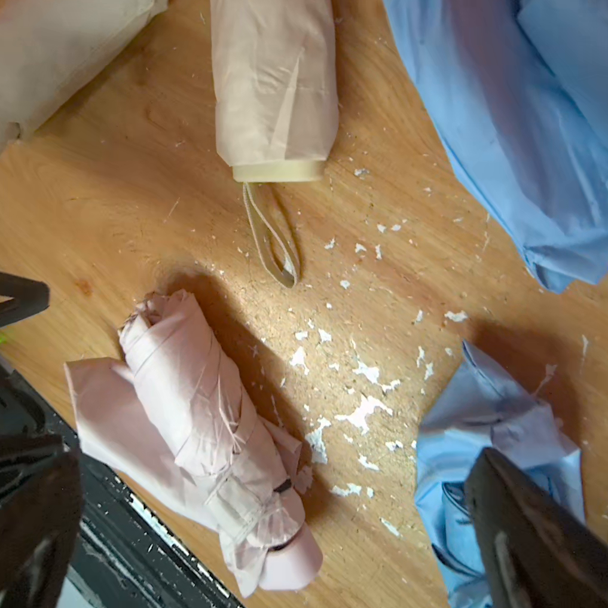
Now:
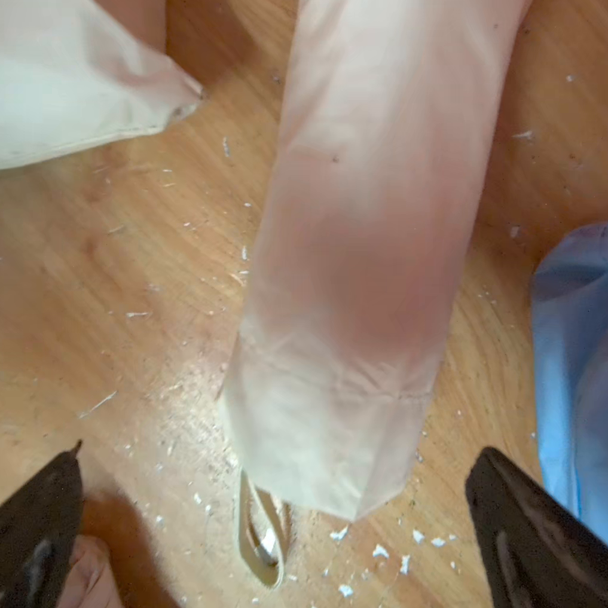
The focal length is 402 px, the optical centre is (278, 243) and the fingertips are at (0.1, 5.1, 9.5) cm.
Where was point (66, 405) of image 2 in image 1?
[155, 217]
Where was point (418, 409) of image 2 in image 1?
[315, 96]
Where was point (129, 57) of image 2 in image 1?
out of view
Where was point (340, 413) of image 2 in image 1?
[263, 102]
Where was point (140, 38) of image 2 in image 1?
out of view
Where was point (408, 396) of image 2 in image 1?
[303, 86]
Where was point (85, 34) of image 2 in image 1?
out of view
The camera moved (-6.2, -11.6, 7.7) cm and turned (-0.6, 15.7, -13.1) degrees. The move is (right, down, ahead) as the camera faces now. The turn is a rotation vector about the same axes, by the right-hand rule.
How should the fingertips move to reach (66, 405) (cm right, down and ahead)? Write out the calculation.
Match in image 1: (155, 217)
Lens distortion: small
With the camera's turn undone = (155, 217) rotated by (0.6, -15.7, 13.1) degrees = (32, 164)
Parallax in y = 164 - 405 = -241 px
Pixels from centre = 164 - 243 = -79 px
Depth = (focal length · move down - pixels from centre · move ahead) / parallax = (402 · (-11.6) - (-79) · 7.7) / (-241) = (-4663.2 - (-608.3)) / (-241) = -4054.9 / (-241) = 16.8 cm
Right of the camera ≈ -8.9 cm
Down from the camera ≈ 6.3 cm
Offset = (right, down, depth) - fingertips = (-8.9, 6.3, 16.8) - (0.1, 5.1, 9.5) = (-9.0, 1.2, 7.3) cm
Between the fingers? no
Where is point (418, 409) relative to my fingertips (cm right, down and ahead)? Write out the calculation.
Match in image 1: (315, 96)
Lens distortion: small, but non-square pixels can throw off triangulation
Depth by eye ≈ 11.3 cm
Right of the camera ≈ 3.9 cm
Down from the camera ≈ 4.4 cm
Offset = (right, down, depth) - fingertips = (3.9, 4.4, 11.3) - (0.1, 5.1, 9.5) = (3.8, -0.7, 1.8) cm
Between the fingers? no
